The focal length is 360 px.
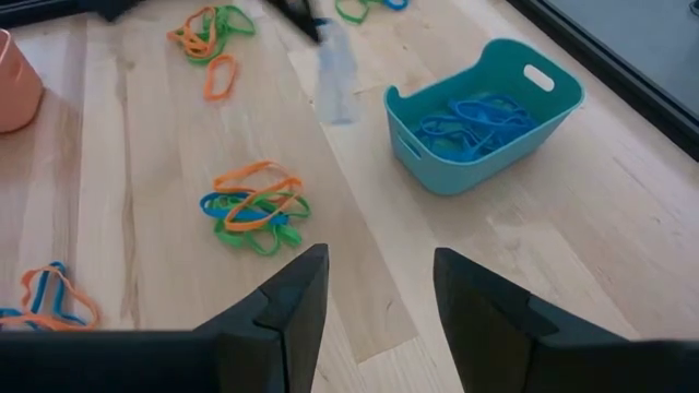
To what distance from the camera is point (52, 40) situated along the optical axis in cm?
46.0

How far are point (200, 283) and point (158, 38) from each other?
1.152 ft

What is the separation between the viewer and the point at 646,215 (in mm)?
291

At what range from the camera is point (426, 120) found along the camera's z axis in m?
0.343

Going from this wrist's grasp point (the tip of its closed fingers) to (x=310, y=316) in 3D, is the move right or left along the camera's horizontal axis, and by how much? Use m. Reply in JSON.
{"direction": "left", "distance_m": 0.019}

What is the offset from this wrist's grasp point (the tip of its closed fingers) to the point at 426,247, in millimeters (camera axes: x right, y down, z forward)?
(50, 20, 175)

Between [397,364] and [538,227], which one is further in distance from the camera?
[538,227]

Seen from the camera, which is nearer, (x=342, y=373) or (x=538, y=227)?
(x=342, y=373)

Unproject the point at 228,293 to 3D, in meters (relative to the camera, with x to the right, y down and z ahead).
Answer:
(-0.093, 0.072, 0.269)

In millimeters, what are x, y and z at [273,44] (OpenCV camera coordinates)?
(-96, -191, 436)

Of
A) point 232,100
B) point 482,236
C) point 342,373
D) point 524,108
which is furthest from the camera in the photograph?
point 232,100

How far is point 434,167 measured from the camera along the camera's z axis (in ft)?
0.888

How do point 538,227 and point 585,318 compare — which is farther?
point 538,227

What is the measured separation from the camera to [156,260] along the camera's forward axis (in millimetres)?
286

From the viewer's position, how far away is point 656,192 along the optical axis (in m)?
0.302

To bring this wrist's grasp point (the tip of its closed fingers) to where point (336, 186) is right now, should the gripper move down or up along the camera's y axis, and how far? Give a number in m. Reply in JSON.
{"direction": "up", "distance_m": 0.030}

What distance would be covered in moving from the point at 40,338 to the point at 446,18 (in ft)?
1.669

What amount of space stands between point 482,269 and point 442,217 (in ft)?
0.701

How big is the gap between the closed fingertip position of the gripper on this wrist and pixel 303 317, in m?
0.044

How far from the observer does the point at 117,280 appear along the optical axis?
0.278 meters

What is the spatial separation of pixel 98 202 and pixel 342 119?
24.0 cm

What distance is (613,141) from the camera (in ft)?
1.095

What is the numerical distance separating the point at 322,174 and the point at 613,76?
0.319m

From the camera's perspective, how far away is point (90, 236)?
0.301 m

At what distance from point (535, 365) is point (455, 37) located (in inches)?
17.49

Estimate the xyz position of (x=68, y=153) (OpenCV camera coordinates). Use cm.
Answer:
(-28.5, -4.6, 35.3)

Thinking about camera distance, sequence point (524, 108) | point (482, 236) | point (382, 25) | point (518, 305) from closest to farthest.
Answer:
point (518, 305), point (482, 236), point (524, 108), point (382, 25)
